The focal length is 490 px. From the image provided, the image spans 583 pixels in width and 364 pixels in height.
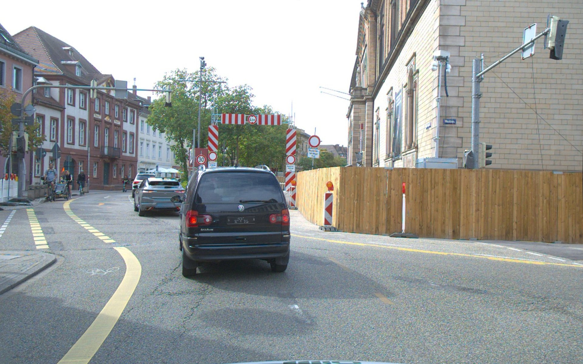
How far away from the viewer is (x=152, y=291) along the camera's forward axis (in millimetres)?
6911

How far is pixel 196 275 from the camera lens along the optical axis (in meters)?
7.64

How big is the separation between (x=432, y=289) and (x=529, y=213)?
28.6ft

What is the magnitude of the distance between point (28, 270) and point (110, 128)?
180 ft

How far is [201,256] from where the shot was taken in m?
7.09

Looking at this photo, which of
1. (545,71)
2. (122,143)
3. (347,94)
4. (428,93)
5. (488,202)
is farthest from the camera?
(122,143)

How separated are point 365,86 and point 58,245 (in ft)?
155

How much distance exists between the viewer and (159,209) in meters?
18.2

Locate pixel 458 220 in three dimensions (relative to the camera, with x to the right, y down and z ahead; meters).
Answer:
(4.80, 1.18, 14.53)

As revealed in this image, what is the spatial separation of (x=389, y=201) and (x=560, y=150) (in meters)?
9.24

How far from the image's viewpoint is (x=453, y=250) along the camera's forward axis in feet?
37.7

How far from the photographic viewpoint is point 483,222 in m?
14.3

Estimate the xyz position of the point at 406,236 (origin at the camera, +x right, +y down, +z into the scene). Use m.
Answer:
(3.24, 1.63, 14.46)

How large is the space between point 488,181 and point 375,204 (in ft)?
11.1

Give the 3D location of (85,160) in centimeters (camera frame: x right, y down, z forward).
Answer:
(-2330, -198, 5415)

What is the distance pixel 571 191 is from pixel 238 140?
42.6 metres

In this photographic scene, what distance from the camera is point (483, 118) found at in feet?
64.6

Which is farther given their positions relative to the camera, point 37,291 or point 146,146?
point 146,146

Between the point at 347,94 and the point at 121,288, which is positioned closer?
the point at 121,288

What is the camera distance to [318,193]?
1821 centimetres

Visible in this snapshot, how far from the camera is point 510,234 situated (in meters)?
14.5

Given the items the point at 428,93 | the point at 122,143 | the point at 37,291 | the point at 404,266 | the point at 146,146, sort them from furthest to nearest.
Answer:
the point at 146,146
the point at 122,143
the point at 428,93
the point at 404,266
the point at 37,291

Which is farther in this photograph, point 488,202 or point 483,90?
point 483,90
